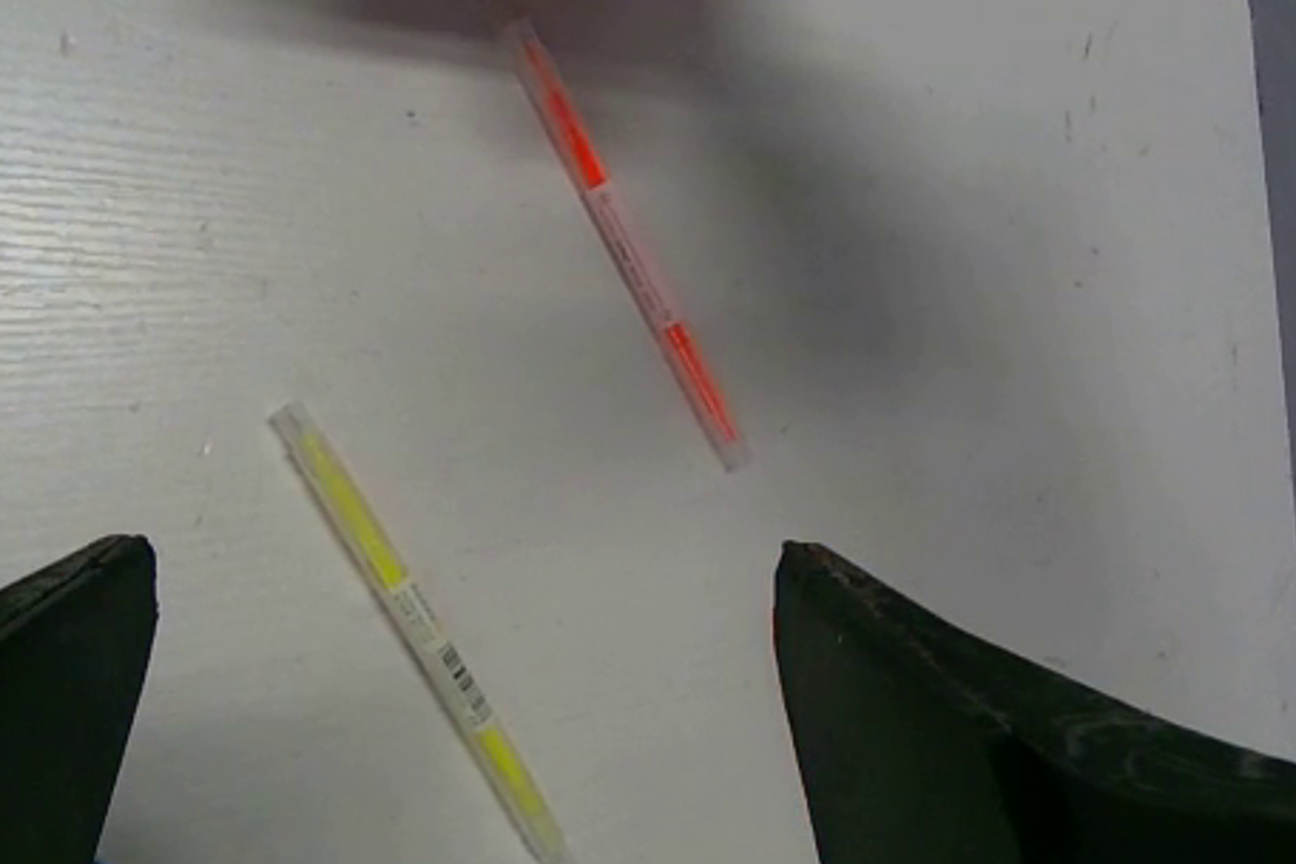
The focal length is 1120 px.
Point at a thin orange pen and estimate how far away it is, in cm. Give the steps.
Position in the image: (535, 66)
Edges: (511, 24), (739, 463)
Size in the image = √((739 − 511)² + (463 − 24)²) = 495 px
True size ≈ 15.3 cm
Distance from the camera = focal length × true size ÷ size in the image = 1120 × 15.3 ÷ 495 = 34.6 cm
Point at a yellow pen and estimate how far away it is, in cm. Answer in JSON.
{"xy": [339, 498], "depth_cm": 28.3}
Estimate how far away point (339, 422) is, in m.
0.289
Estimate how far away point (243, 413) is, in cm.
27.5
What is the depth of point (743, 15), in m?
0.377
